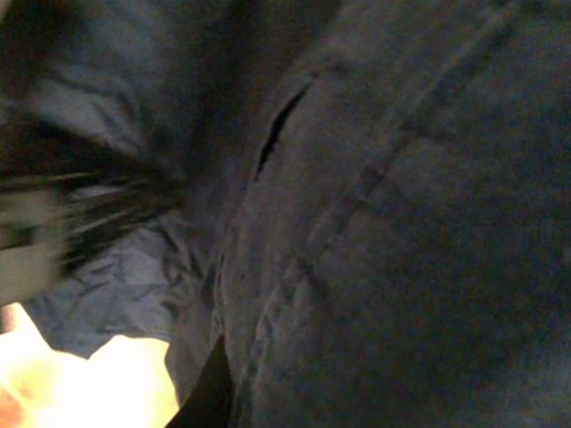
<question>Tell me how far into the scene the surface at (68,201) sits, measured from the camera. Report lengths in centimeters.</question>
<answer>15.1 centimeters.</answer>
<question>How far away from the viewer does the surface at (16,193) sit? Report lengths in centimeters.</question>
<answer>12.9 centimeters.</answer>
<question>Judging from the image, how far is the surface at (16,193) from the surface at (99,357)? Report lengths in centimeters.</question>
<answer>25.3 centimeters.</answer>
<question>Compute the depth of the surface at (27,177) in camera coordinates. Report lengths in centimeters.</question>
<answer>13.7 centimeters.</answer>
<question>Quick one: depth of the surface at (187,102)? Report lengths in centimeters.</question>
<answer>24.7 centimeters.</answer>
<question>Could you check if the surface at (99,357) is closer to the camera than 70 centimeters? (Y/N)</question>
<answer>Y.</answer>
